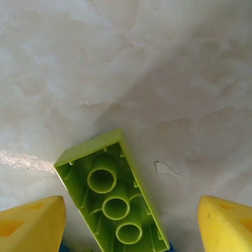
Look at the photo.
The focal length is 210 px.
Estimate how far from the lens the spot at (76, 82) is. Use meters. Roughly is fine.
0.10 m
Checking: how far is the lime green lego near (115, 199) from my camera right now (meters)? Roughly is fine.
0.11 m
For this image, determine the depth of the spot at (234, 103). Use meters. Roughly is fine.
0.11 m
